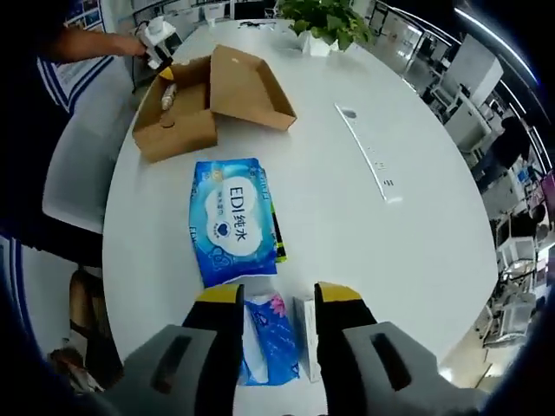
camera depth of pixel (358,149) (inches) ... 14.3
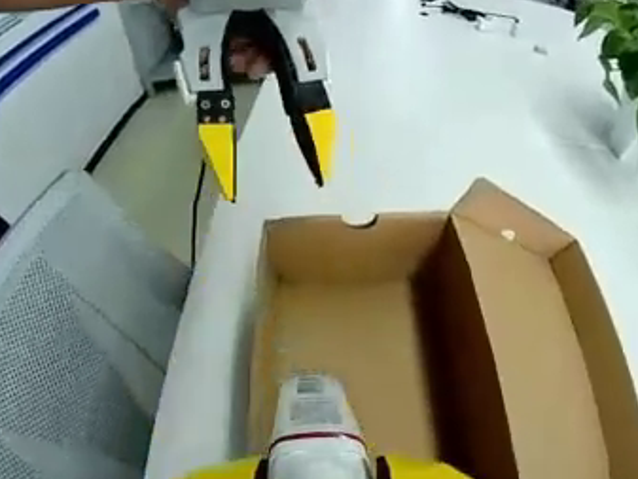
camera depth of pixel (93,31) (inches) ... 64.8
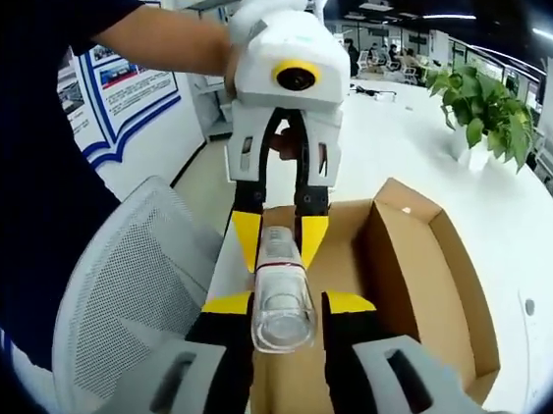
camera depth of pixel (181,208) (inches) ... 12.3
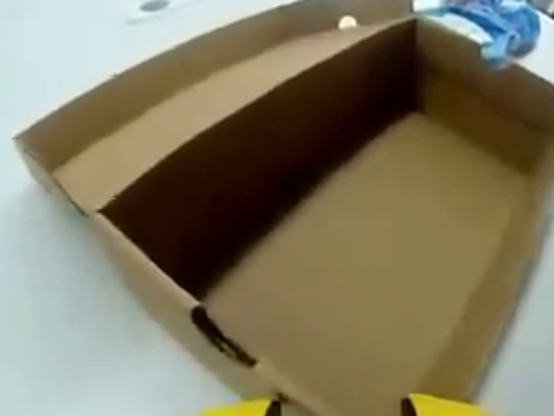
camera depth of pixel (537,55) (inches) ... 19.4
